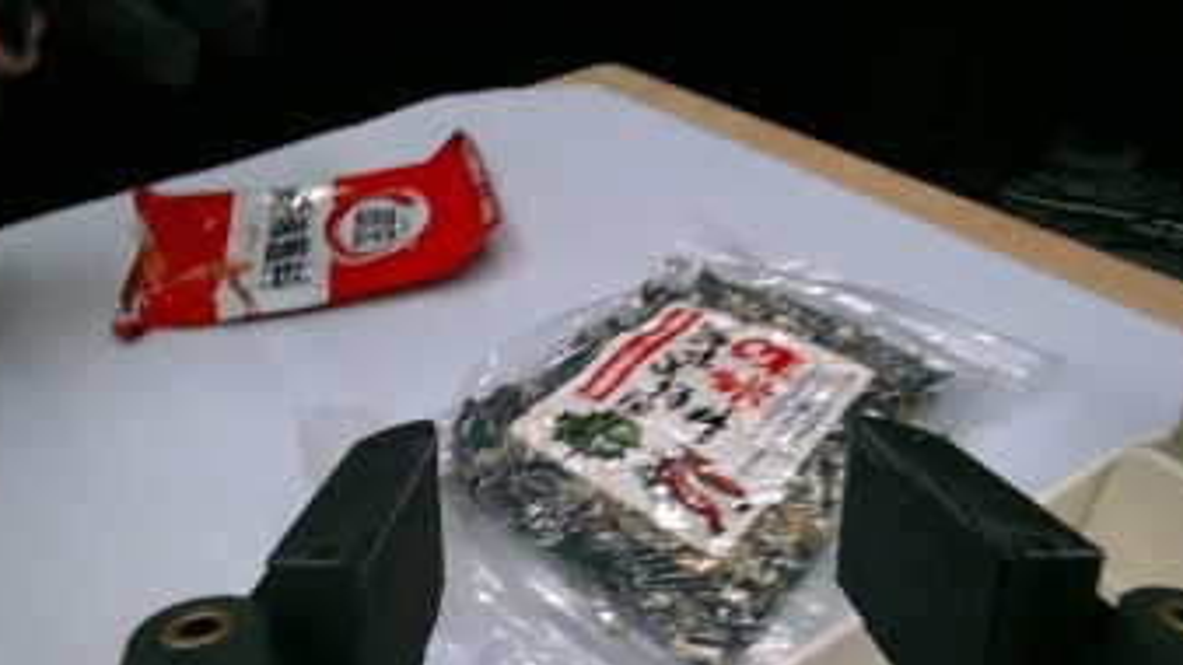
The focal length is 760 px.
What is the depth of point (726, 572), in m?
0.250
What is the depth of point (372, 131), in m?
0.579
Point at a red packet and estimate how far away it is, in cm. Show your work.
Position in the image: (250, 253)
Edges: (134, 263), (494, 203)
Size in pixels = sqrt((494 - 134)**2 + (263 - 203)**2) = 365 px
Actual size ~ 20.2 cm
Depth = focal length * actual size / size in pixels = 760 * 20.2 / 365 = 42.1 cm
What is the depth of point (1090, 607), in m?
0.069
